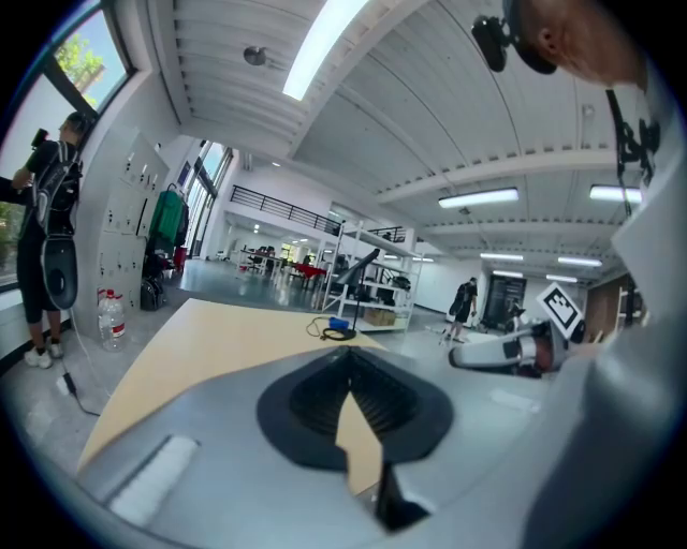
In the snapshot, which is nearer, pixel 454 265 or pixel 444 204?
pixel 444 204

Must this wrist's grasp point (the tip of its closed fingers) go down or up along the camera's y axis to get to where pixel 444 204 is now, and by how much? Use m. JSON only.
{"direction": "up", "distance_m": 1.037}

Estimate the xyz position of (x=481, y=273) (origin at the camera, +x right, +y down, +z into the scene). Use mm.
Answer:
(4700, 184, 4681)

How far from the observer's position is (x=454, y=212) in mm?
2922

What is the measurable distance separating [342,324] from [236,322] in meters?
0.598

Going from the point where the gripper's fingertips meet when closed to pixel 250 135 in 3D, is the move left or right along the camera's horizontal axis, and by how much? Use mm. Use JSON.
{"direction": "left", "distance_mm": 1414}

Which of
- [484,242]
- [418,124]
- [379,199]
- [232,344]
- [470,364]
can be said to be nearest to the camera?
[470,364]

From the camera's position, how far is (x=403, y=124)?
4.476ft

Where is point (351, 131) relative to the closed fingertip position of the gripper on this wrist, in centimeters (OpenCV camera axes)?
(5.0, -174.7, 151.7)

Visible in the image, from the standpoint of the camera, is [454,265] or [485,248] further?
[454,265]

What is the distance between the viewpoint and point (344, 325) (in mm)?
965

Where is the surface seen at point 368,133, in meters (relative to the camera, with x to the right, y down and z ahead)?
(0.265, -1.645, 1.608)

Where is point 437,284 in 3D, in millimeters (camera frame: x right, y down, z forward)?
(3500, 618, 5743)

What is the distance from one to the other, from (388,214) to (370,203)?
59.1 centimetres

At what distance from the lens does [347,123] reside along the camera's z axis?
151.7cm

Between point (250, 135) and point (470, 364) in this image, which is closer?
point (470, 364)

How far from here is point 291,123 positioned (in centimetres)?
159.7

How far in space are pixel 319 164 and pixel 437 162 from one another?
1.812 meters

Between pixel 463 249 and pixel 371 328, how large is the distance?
4.323 meters

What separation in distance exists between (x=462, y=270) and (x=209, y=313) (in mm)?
6624

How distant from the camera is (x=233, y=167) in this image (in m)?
4.177

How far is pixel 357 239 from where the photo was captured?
244.0 cm

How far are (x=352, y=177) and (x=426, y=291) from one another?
5.228m

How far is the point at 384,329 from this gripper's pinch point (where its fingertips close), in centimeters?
321.3

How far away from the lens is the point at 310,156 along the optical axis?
224.6 cm

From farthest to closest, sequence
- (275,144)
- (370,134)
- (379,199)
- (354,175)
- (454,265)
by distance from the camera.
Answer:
(454,265), (379,199), (354,175), (275,144), (370,134)

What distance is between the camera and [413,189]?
237.4 cm
